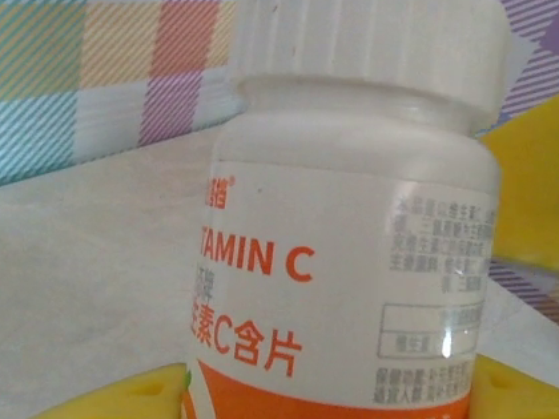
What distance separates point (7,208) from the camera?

47.9 cm

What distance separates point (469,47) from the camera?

6.1 cm

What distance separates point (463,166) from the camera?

6.1 cm

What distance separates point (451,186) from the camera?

6.0 cm

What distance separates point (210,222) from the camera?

7.3 cm

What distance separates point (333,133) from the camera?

6.0 cm

